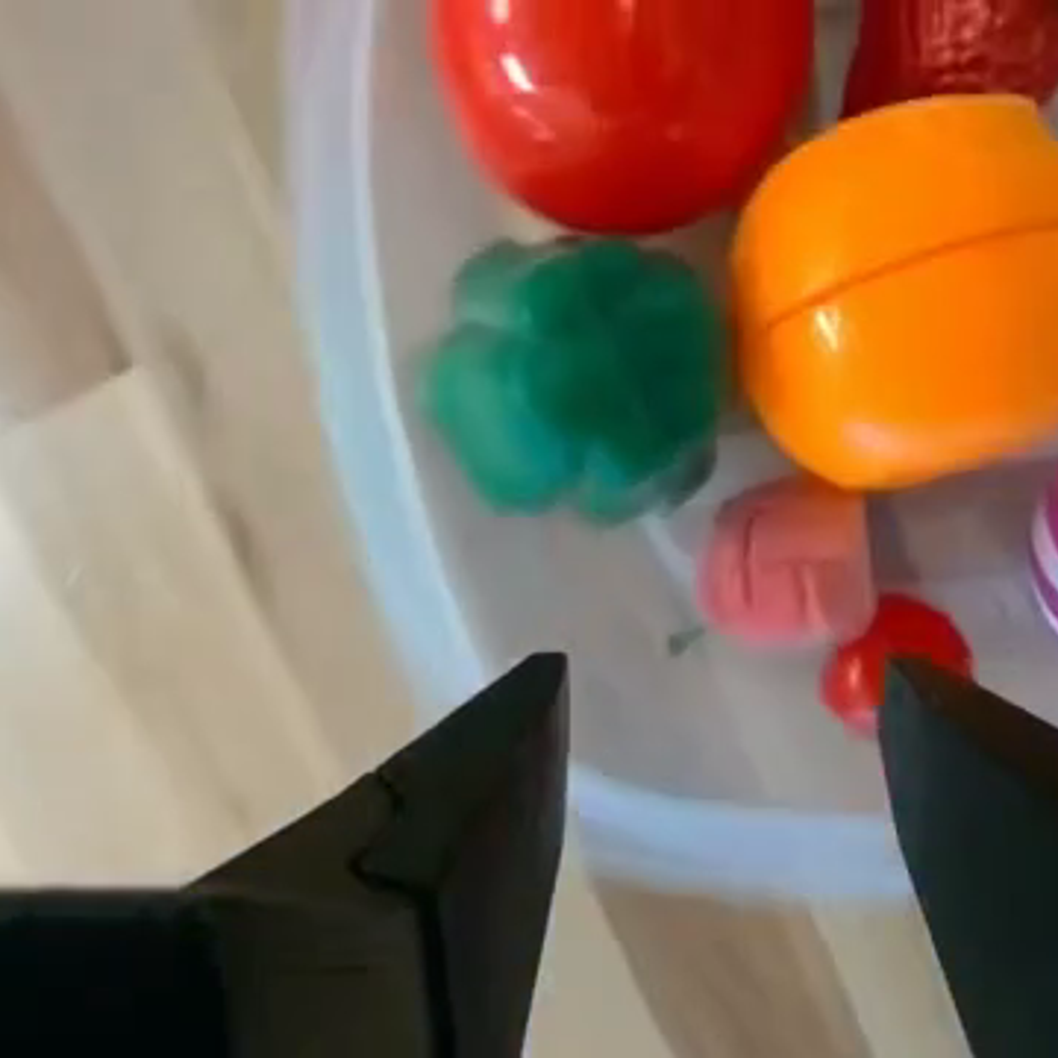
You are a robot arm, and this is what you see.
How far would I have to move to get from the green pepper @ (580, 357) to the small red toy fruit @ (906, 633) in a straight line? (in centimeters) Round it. ~8 cm.
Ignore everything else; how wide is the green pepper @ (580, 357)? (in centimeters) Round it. ~4 cm.
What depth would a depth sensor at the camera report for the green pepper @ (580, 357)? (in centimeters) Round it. ~12 cm.
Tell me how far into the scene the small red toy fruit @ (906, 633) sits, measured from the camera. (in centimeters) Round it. ~17 cm.
